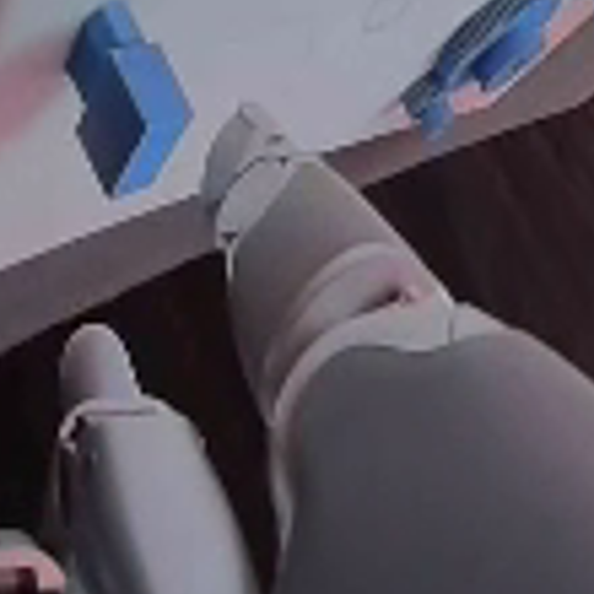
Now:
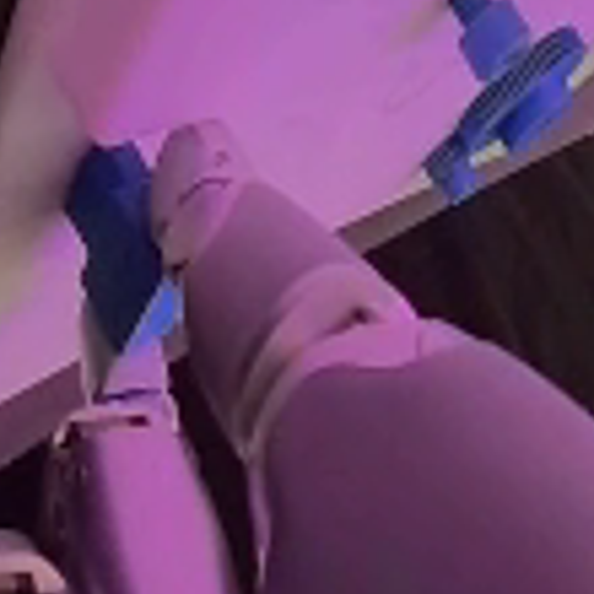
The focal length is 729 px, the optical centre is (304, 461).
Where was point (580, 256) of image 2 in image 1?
[558, 232]
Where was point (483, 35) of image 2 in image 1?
out of view
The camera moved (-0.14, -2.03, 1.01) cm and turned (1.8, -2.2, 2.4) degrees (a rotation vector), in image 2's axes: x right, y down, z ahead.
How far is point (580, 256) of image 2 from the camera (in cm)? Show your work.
Same point in image 1: (558, 232)
Lens distortion: too large to triangulate
Estimated depth ~ 135.0 cm
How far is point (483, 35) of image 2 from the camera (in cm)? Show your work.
Same point in image 1: out of view, so can't triangulate
Estimated depth ~ 12.0 cm
